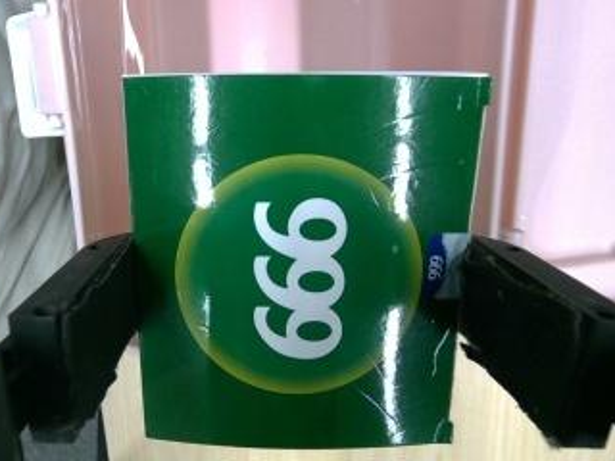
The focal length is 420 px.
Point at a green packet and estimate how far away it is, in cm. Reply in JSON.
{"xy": [302, 171], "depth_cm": 8.4}
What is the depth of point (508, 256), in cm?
8.2
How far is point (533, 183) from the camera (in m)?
0.186
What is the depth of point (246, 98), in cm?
8.1
